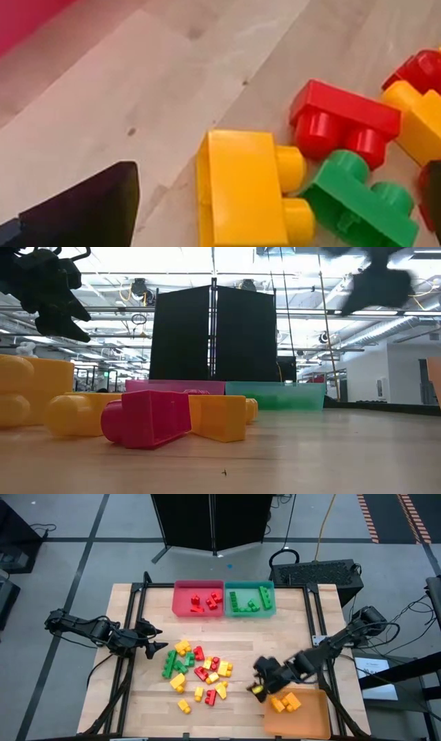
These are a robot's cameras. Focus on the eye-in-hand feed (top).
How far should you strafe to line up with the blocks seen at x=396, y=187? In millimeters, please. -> 84 mm right
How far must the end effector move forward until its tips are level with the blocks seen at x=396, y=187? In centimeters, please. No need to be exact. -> Approximately 13 cm
